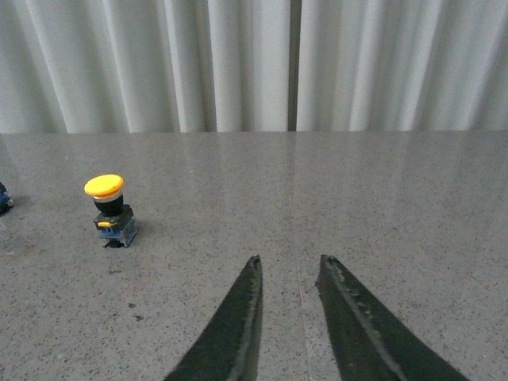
I need to know whether the yellow button at [109, 208] is less than 50 cm from the hand's fingertips. Answer in JSON.

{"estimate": true}

